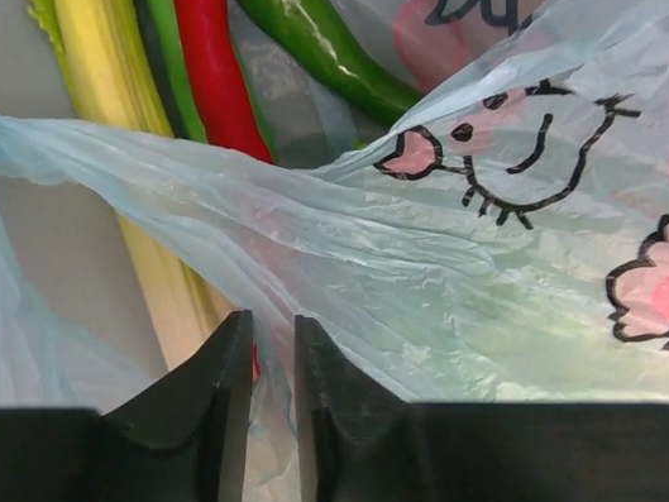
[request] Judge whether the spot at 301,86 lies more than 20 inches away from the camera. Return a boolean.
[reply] False
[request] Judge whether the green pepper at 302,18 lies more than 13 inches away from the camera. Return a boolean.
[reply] False
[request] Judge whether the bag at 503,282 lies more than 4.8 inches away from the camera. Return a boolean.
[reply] True
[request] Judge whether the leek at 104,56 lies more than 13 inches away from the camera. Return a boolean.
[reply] False
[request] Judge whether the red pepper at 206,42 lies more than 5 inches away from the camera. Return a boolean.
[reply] True
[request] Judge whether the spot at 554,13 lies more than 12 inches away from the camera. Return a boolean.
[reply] False
